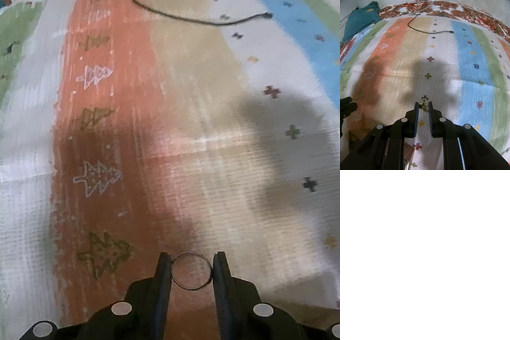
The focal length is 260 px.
### Depth of the striped cloth at (111, 110) from the viewer in mm?
The camera is separated from the striped cloth at (111, 110) by 248 mm.

### Checking: how far is the striped cloth at (111, 110) from pixel (95, 258) in mm?
Going straight from the striped cloth at (111, 110) to pixel (95, 258) covers 141 mm.

### Find the distance between pixel (263, 260) and the camera. Answer in mm.
The camera sees pixel (263, 260) at a depth of 185 mm.

### From this vantage point, how far off is pixel (0, 117) in mm?
The depth at pixel (0, 117) is 247 mm.

### What's the distance between pixel (84, 16) and pixel (30, 9) in mm?
The straight-line distance between pixel (84, 16) and pixel (30, 9) is 146 mm.

